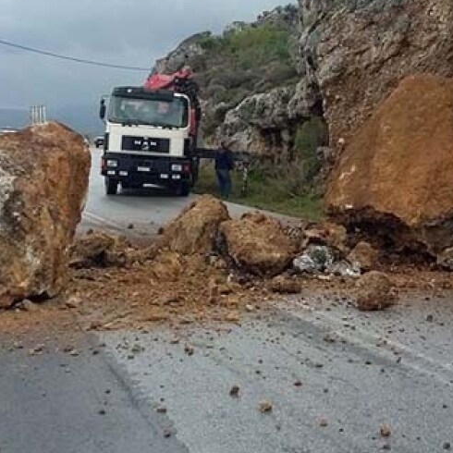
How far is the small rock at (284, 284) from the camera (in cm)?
1032.8
